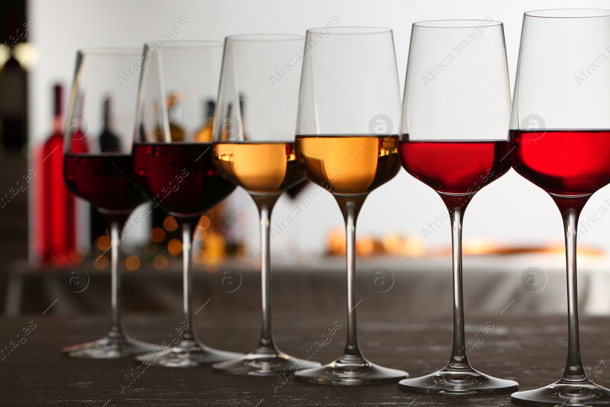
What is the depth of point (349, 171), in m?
1.40
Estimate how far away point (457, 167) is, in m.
1.35
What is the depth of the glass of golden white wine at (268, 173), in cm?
144.7
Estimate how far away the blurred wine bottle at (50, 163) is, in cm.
266.7
